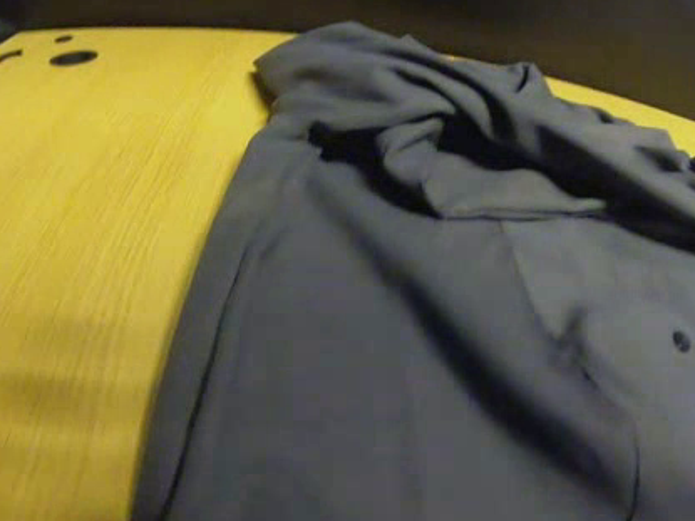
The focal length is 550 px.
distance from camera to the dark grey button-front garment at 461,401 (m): 0.215
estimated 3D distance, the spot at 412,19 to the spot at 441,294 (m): 0.488
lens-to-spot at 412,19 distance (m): 0.592
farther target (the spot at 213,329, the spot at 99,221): spot at 99,221
